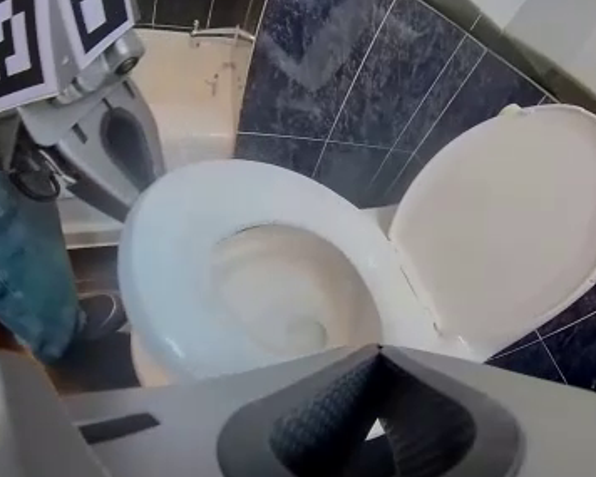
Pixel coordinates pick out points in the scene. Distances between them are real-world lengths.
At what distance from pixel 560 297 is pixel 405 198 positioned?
1.125ft

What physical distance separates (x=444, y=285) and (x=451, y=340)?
112mm

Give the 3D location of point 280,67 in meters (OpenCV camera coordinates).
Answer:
(-0.054, -0.342, 0.466)

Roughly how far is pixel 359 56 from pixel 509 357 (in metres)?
0.87

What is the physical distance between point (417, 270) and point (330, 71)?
470 mm

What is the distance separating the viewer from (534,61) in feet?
1.11

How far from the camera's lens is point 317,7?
368mm

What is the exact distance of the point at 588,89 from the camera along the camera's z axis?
0.797ft

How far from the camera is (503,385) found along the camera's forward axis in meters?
0.06

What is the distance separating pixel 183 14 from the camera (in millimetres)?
852

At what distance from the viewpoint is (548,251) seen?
259 mm

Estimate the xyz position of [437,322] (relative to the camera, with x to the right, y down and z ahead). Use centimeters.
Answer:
(25.6, 16.7, 42.2)

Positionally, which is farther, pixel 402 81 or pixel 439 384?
pixel 402 81

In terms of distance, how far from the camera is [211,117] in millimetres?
676

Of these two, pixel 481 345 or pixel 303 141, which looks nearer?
pixel 481 345

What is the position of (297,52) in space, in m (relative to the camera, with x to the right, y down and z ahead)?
(-0.023, -0.366, 0.443)

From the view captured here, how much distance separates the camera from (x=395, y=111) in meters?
0.61

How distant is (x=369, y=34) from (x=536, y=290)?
586 mm

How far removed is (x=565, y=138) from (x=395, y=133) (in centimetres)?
49.5

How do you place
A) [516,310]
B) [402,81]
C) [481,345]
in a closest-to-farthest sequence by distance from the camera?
[516,310], [481,345], [402,81]

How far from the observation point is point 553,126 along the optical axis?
23.9cm

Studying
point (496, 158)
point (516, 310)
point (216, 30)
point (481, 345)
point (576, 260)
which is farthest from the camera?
point (216, 30)

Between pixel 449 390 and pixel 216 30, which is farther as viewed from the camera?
pixel 216 30
